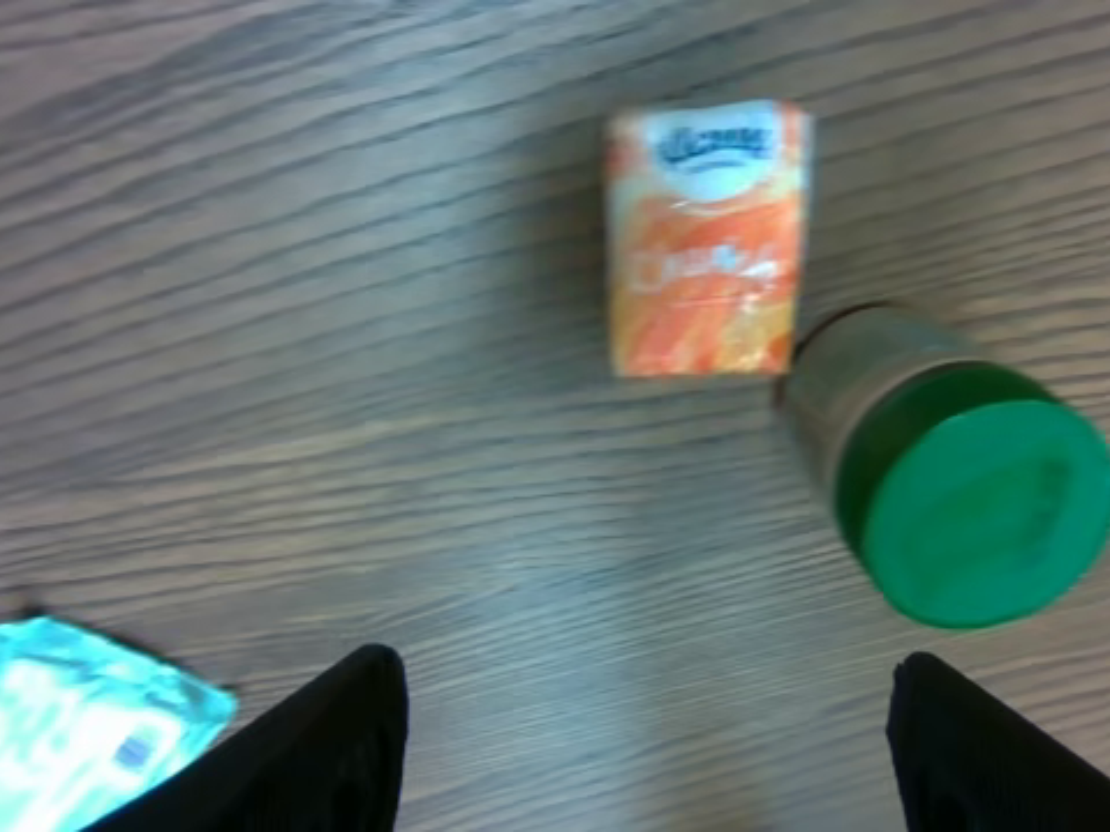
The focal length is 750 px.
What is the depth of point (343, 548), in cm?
26.1
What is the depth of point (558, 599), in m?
0.28
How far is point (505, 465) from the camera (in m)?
0.26
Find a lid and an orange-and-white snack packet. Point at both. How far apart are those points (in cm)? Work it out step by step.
Lid: pixel (988, 523), depth ≈ 18.1 cm
Orange-and-white snack packet: pixel (711, 165), depth ≈ 19.8 cm
Offset across the image ≈ 11.4 cm
Depth offset = 19.8 − 18.1 = 1.7 cm
Straight-line distance = √(offset across the image² + depth offset²) = √(11.4² + 1.7²) = 11.5 cm
